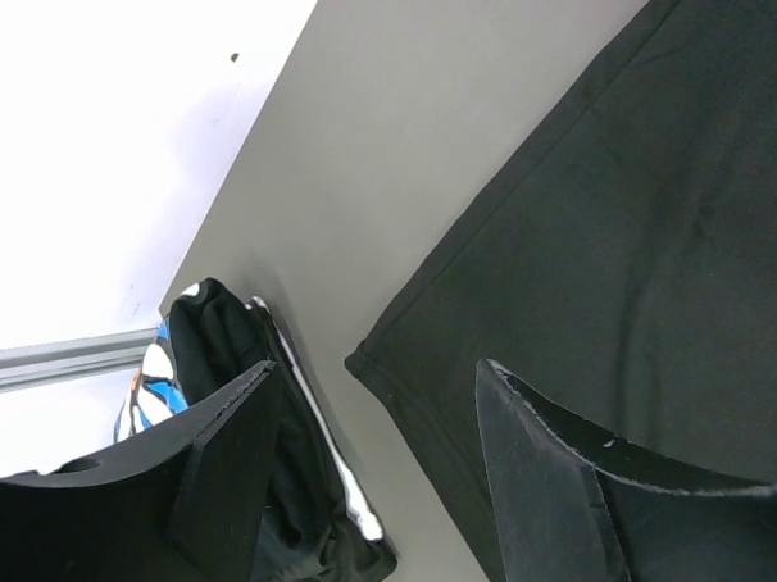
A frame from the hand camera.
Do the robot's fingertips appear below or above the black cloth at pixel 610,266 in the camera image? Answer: Below
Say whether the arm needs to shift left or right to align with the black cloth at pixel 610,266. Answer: Right
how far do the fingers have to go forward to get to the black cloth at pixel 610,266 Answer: ~72 millimetres
